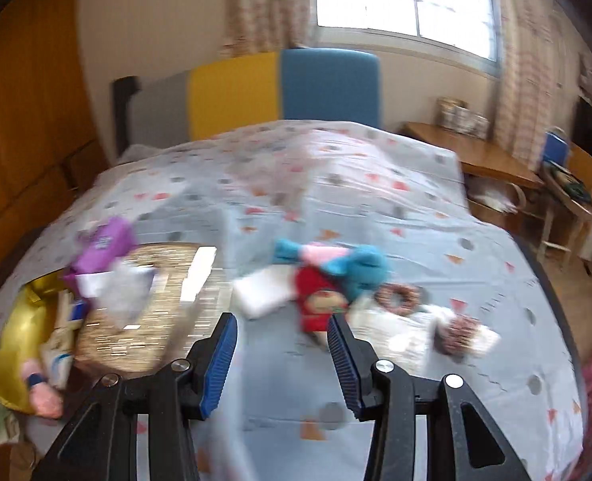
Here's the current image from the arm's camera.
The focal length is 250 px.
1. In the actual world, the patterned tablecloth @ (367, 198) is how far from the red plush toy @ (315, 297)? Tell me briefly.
approx 24.0 cm
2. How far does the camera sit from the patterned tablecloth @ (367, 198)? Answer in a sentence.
That's 43.4 cm.
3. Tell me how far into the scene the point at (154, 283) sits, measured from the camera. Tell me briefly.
20.1 cm.
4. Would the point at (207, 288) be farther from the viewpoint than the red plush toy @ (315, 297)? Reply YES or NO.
NO.
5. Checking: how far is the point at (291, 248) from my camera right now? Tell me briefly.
Close to 31.4 cm.
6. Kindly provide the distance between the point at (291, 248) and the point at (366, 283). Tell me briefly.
About 10.4 cm, straight-line.
